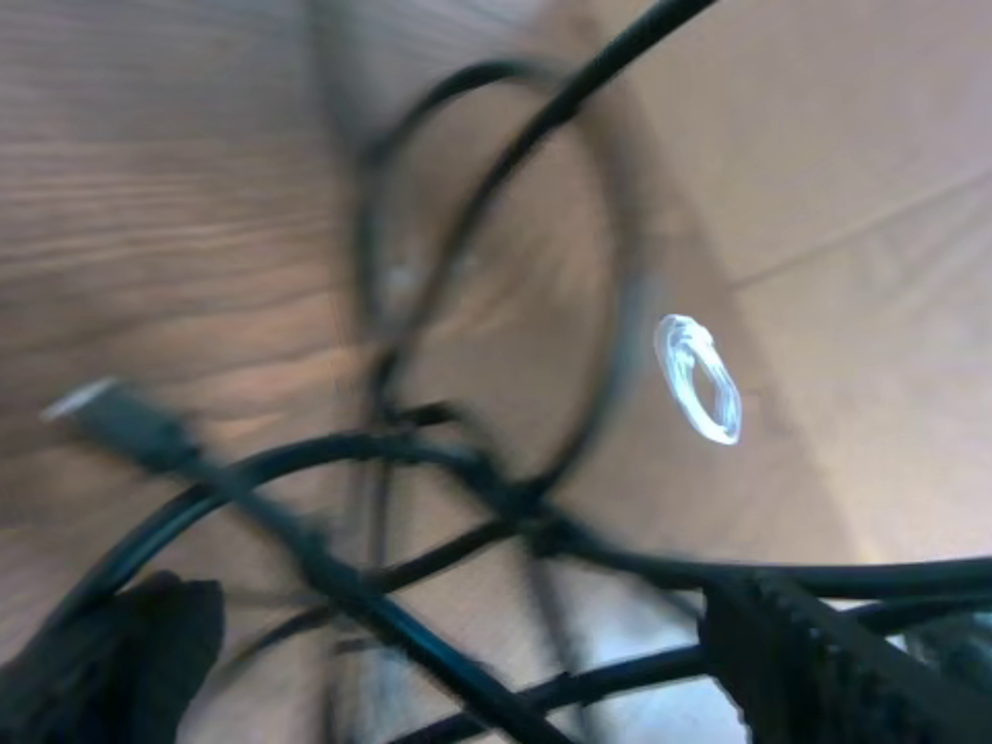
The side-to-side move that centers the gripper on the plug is 12.1 centimeters to the left.
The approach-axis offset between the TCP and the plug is 12.8 centimeters.
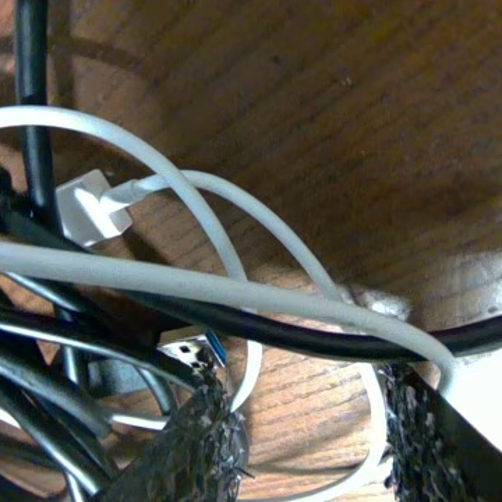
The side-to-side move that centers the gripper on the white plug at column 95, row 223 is 4.3 centimeters to the left.
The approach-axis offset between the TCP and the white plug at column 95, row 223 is 1.8 centimeters.
